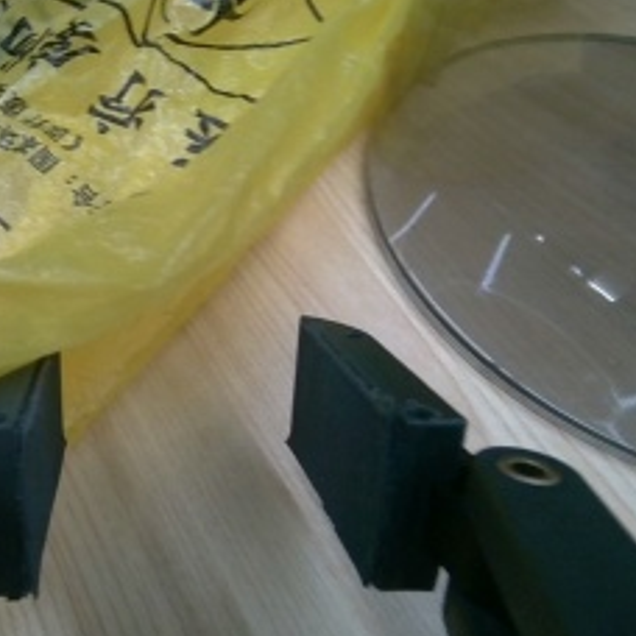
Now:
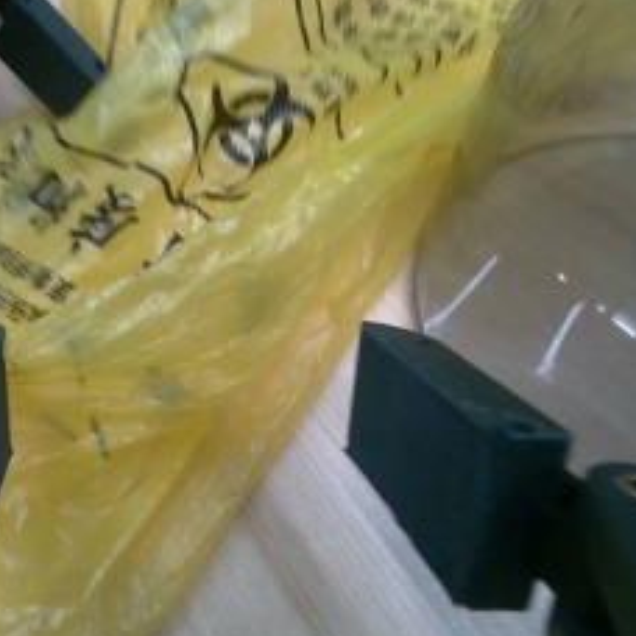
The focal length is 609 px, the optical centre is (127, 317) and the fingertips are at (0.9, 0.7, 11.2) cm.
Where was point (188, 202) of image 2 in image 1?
[151, 43]
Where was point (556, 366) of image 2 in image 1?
[497, 280]
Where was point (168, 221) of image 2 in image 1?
[131, 60]
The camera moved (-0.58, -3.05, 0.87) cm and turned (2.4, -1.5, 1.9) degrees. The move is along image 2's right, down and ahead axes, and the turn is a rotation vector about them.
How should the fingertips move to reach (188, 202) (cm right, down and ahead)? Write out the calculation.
Same point in image 1: (151, 43)
Lens distortion: small
Corrected for the turn = (151, 43) rotated by (-2.4, 1.5, -1.9) degrees = (158, 72)
Shift in y = 72 − 202 = -130 px
Pixels from centre = 72 − 317 = -245 px
Depth = (focal length × move down − pixels from centre × move ahead) ÷ shift = (609 × (-3.05) − (-245) × 0.87) ÷ (-130) = (-1857.45 − (-213.15)) ÷ (-130) = -1644.3 ÷ (-130) = 12.6 cm
Right of the camera = (x − centre x) × depth ÷ focal length = (188 − 127) × 12.6 ÷ 609 = 1.3 cm
Down from the camera = (y − centre y) × depth ÷ focal length = (202 − 317) × 12.6 ÷ 609 = -2.4 cm
From the fingertips = (right, down, depth) − fingertips = (1.3, -2.4, 12.6) − (0.9, 0.7, 11.2) = (0.4, -3.1, 1.4) cm
Between the fingers? no
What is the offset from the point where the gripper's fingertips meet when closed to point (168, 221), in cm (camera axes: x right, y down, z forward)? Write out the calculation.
Same point in image 1: (131, 60)
Lens distortion: small
Corrected for the turn = (131, 60) rotated by (-2.4, 1.5, -1.9) degrees = (139, 89)
Shift in y = 89 − 221 = -132 px
Pixels from centre = 89 − 317 = -228 px
Depth = (focal length × move down − pixels from centre × move ahead) ÷ shift = (609 × (-3.05) − (-228) × 0.87) ÷ (-132) = (-1857.45 − (-198.36)) ÷ (-132) = -1659.09 ÷ (-132) = 12.6 cm
Right of the camera = (x − centre x) × depth ÷ focal length = (168 − 127) × 12.6 ÷ 609 = 0.8 cm
Down from the camera = (y − centre y) × depth ÷ focal length = (221 − 317) × 12.6 ÷ 609 = -2.0 cm
From the fingertips = (right, down, depth) − fingertips = (0.8, -2.0, 12.6) − (0.9, 0.7, 11.2) = (-0.1, -2.7, 1.4) cm
Between the fingers? no
